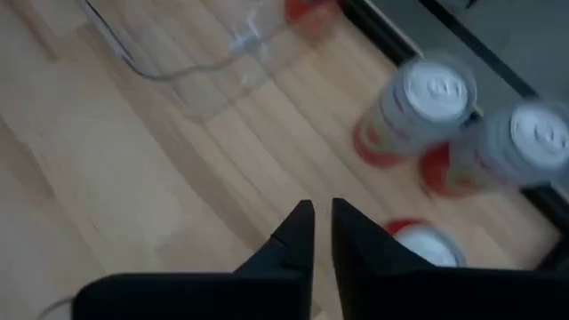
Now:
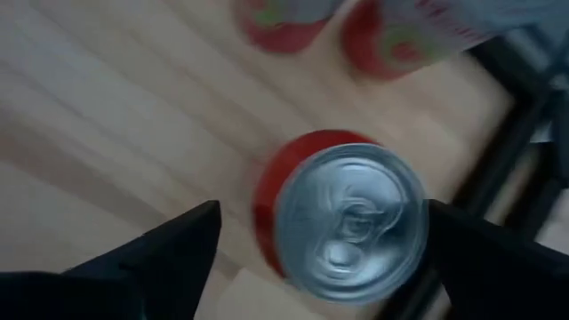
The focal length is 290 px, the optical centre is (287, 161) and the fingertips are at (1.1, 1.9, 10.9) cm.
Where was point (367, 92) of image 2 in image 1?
[436, 203]
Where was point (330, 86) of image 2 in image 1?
[408, 195]
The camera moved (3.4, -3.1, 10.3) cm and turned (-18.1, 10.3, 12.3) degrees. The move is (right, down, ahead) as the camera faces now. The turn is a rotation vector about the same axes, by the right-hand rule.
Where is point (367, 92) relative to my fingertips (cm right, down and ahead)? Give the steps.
Match in image 1: (436, 203)
Lens distortion: small
With the camera's turn undone = (436, 203) rotated by (18.1, -10.3, -12.3) degrees = (373, 85)
Shift in y = 85 − 92 = -7 px, too small to triangulate
Depth ≈ 22.7 cm
Right of the camera = (x − centre x) × depth ÷ focal length = (367 − 287) × 22.7 ÷ 290 = 6.3 cm
Down from the camera = (y − centre y) × depth ÷ focal length = (92 − 161) × 22.7 ÷ 290 = -5.4 cm
From the fingertips = (right, down, depth) − fingertips = (6.3, -5.4, 22.7) − (1.1, 1.9, 10.9) = (5.2, -7.3, 11.8) cm
Between the fingers? no
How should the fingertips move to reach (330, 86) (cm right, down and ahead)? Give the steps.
Match in image 1: (408, 195)
Lens distortion: small
With the camera's turn undone = (408, 195) rotated by (18.1, -10.3, -12.3) degrees = (347, 83)
Shift in x = 347 − 330 = 17 px
Pixels from centre = 347 − 287 = 60 px
Depth = (focal length × move right − pixels from centre × move ahead) ÷ shift = (290 × 3.4 − 60 × 10.3) ÷ 17 = (986 − 618) ÷ 17 = 368 ÷ 17 = 21.6 cm
Right of the camera = (x − centre x) × depth ÷ focal length = (330 − 287) × 21.6 ÷ 290 = 3.2 cm
Down from the camera = (y − centre y) × depth ÷ focal length = (86 − 161) × 21.6 ÷ 290 = -5.6 cm
From the fingertips = (right, down, depth) − fingertips = (3.2, -5.6, 21.6) − (1.1, 1.9, 10.9) = (2.1, -7.5, 10.7) cm
Between the fingers? no
